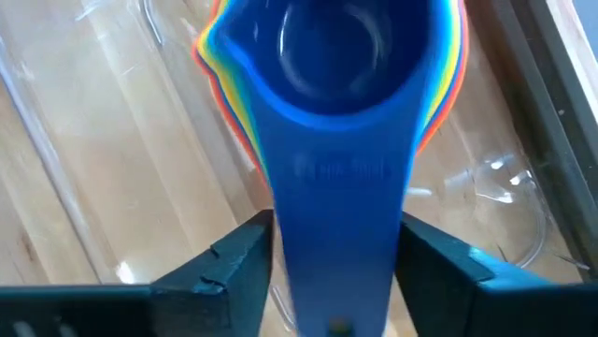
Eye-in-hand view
* **camera-to-pixel (255, 303) distance:** 7.9 centimetres
* **camera-to-pixel (489, 21) distance:** 14.2 centimetres
* **camera-to-pixel (537, 257) distance:** 15.2 centimetres
* **camera-to-pixel (328, 227) distance:** 8.9 centimetres
* **camera-to-pixel (241, 237) distance:** 8.0 centimetres
* **camera-to-pixel (158, 146) distance:** 16.9 centimetres
